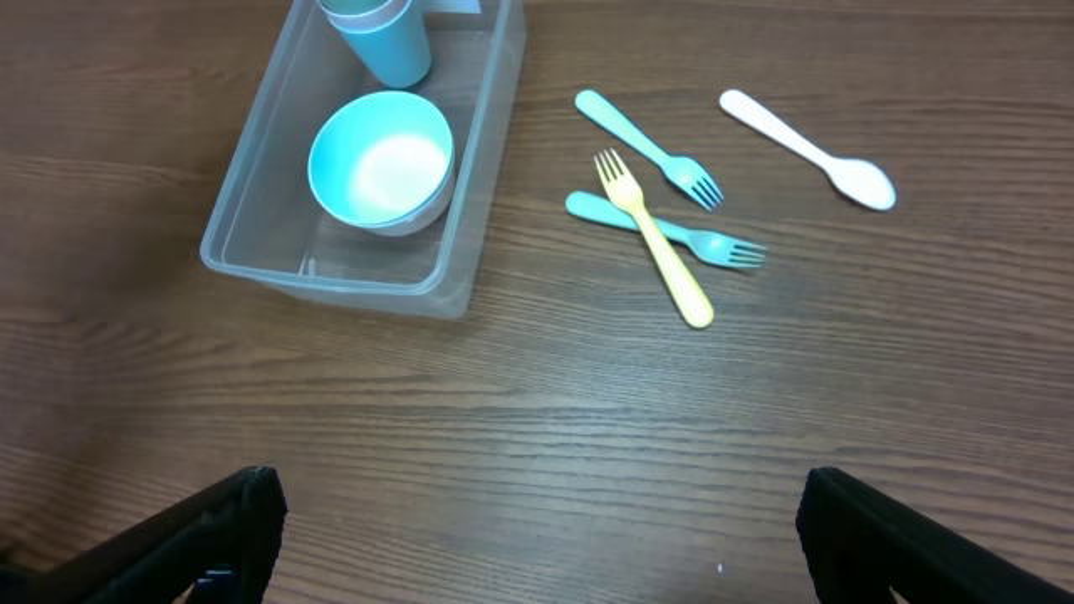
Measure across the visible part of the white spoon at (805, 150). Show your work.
Physical size ≈ 15.4 cm
Opposite edges: (720, 103), (895, 199)
Size in pixels = sqrt((895 - 720)^2 + (199 - 103)^2) = 200 px
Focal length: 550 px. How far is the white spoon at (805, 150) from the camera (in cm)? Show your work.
Distance from the camera = focal length * physical size / size in pixels = 550 * 15.4 / 200 = 42.4 cm
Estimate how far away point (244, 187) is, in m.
0.407
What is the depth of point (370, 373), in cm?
43.9
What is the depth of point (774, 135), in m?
0.440
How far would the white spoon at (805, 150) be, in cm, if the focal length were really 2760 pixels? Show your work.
Distance from the camera = focal length * physical size / size in pixels = 2760 * 15.4 / 200 = 212.5 cm
